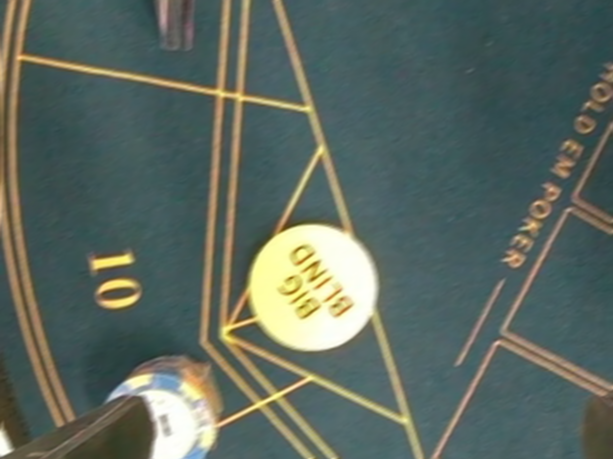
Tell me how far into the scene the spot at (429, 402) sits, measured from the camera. about 30.5 cm
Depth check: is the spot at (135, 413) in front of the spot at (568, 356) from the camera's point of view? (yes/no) yes
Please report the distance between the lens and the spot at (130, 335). about 29.9 cm
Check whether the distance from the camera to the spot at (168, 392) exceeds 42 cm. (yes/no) no
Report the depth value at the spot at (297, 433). about 30.3 cm
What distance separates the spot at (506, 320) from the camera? about 30.5 cm
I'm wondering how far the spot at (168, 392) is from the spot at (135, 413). about 13.0 cm
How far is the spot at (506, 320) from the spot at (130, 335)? about 15.4 cm
